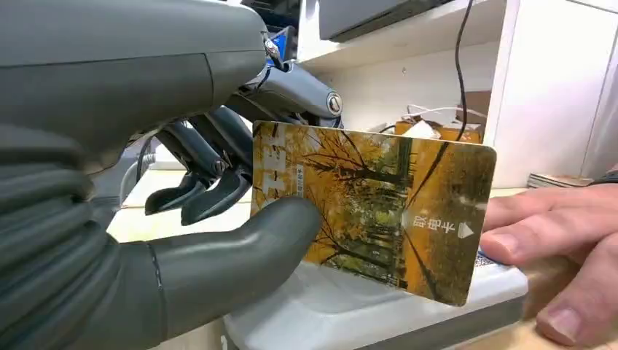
What's the depth to the spot at pixel (374, 108)?
About 948 millimeters
